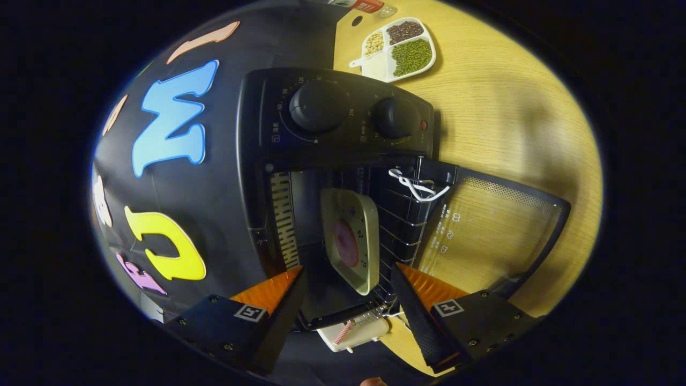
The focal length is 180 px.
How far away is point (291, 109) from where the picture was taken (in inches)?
3.42

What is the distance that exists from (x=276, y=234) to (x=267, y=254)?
0.065 feet

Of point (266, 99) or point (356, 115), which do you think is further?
point (356, 115)

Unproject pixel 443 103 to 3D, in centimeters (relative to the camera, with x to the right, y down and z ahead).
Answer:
(11.1, -11.9, 14.1)

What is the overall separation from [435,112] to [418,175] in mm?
96

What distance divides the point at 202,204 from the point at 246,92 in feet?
1.26

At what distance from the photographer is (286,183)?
0.357 feet

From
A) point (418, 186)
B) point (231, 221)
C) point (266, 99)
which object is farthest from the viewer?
point (231, 221)

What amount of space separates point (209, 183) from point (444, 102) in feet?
1.52

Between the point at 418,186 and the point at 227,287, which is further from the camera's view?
the point at 227,287

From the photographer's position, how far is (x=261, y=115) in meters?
0.08

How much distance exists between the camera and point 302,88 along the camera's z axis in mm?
82

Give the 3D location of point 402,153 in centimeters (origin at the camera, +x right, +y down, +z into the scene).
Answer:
(5.0, -4.2, 13.7)

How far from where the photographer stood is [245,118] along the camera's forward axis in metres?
0.08

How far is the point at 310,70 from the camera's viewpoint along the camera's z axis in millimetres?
85

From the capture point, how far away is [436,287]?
0.09 m

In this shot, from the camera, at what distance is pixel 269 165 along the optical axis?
3.73 inches
